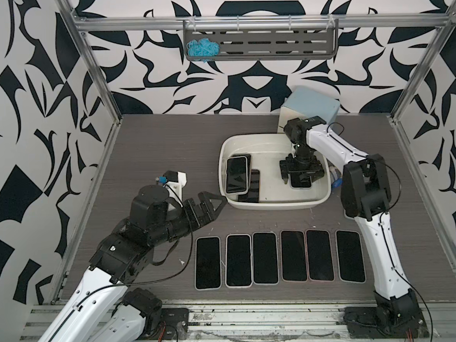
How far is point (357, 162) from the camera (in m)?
0.657
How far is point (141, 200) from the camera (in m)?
0.528
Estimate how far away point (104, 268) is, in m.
0.488
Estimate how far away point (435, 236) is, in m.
0.909
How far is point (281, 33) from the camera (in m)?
0.955
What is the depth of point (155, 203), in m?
0.531
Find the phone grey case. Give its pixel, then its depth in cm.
(265, 269), 82.4 cm
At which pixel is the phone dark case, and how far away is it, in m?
(294, 267), 0.835 m
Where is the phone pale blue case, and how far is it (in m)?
(208, 250), 0.868 m
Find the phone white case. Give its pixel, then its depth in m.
(238, 246), 0.877 m
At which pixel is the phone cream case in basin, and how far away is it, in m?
(237, 167), 1.061 m
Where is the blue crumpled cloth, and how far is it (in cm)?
(204, 48), 92.3 cm
